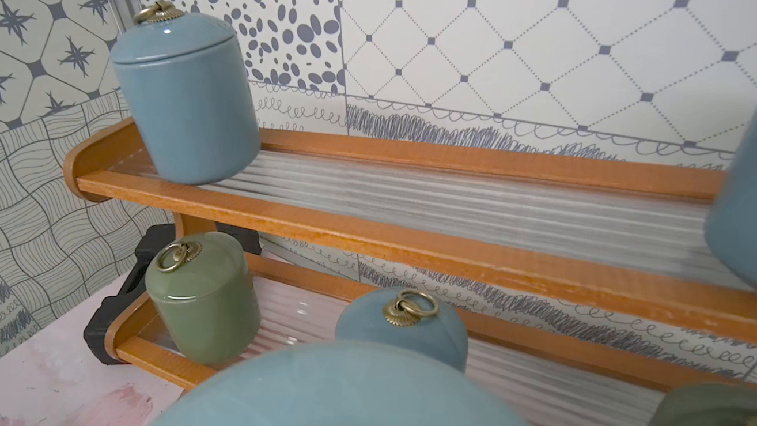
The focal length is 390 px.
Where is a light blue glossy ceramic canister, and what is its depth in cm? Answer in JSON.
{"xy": [178, 54], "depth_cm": 20.8}
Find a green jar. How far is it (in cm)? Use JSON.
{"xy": [197, 275], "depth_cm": 27.6}
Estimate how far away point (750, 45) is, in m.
0.237
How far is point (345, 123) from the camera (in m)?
0.466
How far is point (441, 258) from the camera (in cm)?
17.3
